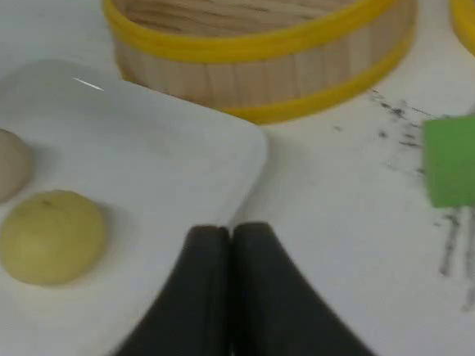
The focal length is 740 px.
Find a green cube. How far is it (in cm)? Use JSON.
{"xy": [464, 155], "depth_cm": 37.0}
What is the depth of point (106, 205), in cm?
43.3
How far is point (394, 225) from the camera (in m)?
0.39
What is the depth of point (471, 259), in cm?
35.8
